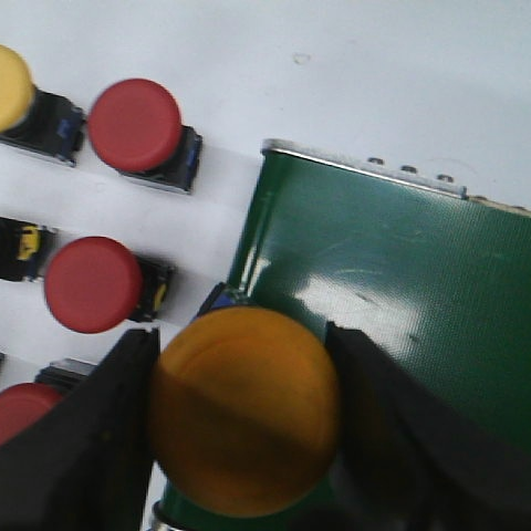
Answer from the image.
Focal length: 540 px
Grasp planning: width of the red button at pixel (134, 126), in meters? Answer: Approximately 0.04 meters
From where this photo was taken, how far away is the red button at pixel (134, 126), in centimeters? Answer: Approximately 22 centimeters
